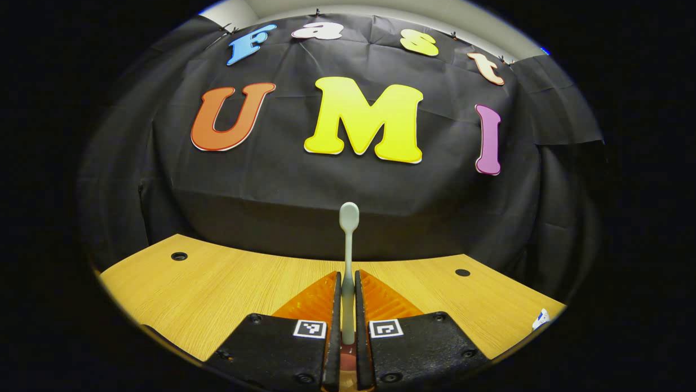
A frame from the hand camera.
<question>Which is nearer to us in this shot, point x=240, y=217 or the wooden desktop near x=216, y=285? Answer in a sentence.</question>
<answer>When point x=240, y=217 and the wooden desktop near x=216, y=285 are compared by distance to the camera, the closer is the wooden desktop near x=216, y=285.</answer>
